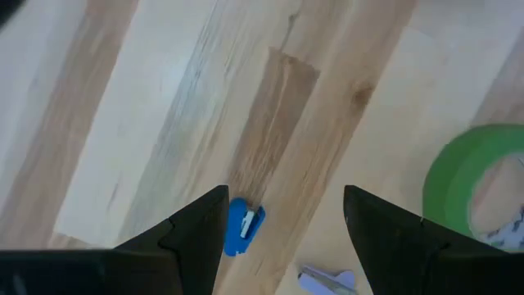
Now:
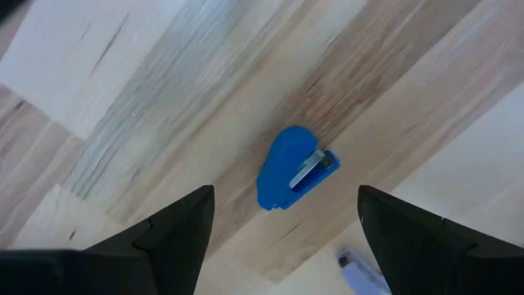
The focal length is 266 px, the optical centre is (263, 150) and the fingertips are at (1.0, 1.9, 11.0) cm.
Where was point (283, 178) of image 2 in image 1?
[236, 233]
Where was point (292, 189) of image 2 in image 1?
[244, 238]
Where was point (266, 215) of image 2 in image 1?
[239, 261]
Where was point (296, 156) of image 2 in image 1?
[239, 217]
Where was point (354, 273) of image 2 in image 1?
[310, 281]
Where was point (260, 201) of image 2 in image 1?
[229, 252]
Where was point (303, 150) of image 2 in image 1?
[240, 213]
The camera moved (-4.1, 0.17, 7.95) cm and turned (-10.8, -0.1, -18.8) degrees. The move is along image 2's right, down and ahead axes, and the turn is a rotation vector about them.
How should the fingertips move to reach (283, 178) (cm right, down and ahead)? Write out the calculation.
Match in image 1: (236, 233)
Lens distortion: small
Corrected for the turn = (236, 233) rotated by (10.8, 0.1, 18.8) degrees = (221, 169)
Shift in x = 221 - 283 = -62 px
Pixels from centre = 221 - 263 = -42 px
Depth = (focal length × move right - pixels from centre × move ahead) / shift = (266 × (-4.1) - (-42) × 7.95) / (-62) = (-1090.6 - (-333.9)) / (-62) = -756.7 / (-62) = 12.2 cm
Right of the camera = (x - centre x) × depth / focal length = (283 - 263) × 12.2 / 266 = 0.9 cm
Down from the camera = (y - centre y) × depth / focal length = (178 - 150) × 12.2 / 266 = 1.3 cm
Offset = (right, down, depth) - fingertips = (0.9, 1.3, 12.2) - (1.0, 1.9, 11.0) = (-0.1, -0.6, 1.2) cm
Is that point where the fingertips would close? maybe
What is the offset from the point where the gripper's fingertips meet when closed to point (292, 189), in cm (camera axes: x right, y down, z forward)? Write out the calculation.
Match in image 1: (244, 238)
Lens distortion: small
Corrected for the turn = (244, 238) rotated by (10.8, 0.1, 18.8) degrees = (227, 176)
Shift in x = 227 - 292 = -65 px
Pixels from centre = 227 - 263 = -36 px
Depth = (focal length × move right - pixels from centre × move ahead) / shift = (266 × (-4.1) - (-36) × 7.95) / (-65) = (-1090.6 - (-286.2)) / (-65) = -804.4 / (-65) = 12.4 cm
Right of the camera = (x - centre x) × depth / focal length = (292 - 263) × 12.4 / 266 = 1.4 cm
Down from the camera = (y - centre y) × depth / focal length = (189 - 150) × 12.4 / 266 = 1.8 cm
Offset = (right, down, depth) - fingertips = (1.4, 1.8, 12.4) - (1.0, 1.9, 11.0) = (0.4, -0.1, 1.4) cm
Is that point where the fingertips would close? maybe
